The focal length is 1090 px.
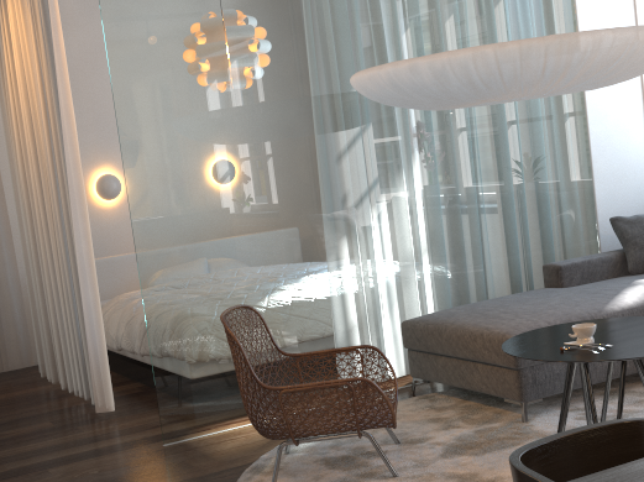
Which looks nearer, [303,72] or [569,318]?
[569,318]

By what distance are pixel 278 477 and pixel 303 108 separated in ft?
6.66

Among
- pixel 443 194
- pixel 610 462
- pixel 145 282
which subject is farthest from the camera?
pixel 443 194

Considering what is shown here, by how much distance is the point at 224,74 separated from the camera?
17.9ft

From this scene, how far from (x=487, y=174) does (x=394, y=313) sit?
0.98m

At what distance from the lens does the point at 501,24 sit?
6.25 metres

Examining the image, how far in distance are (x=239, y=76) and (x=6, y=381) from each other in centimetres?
345

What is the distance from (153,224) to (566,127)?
2.60 m

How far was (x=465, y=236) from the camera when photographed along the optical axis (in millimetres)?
6155

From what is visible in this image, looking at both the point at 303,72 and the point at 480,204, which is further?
the point at 480,204

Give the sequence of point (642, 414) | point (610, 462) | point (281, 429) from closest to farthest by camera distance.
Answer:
point (610, 462)
point (281, 429)
point (642, 414)

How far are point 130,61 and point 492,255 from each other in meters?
2.33

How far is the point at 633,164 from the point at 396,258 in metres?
1.77

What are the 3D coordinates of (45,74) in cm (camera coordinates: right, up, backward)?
(-157, 94, -618)

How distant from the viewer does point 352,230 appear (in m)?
5.82

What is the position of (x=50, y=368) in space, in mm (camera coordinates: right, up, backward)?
(-1798, -846, -7163)

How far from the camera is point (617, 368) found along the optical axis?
17.0 feet

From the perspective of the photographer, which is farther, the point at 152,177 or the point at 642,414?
the point at 152,177

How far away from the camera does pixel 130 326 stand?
6.73 metres

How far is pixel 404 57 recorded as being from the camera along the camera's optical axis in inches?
235

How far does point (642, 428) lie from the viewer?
236cm

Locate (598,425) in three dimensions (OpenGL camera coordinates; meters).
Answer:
(0.60, -0.40, -2.35)

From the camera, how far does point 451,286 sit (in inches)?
241
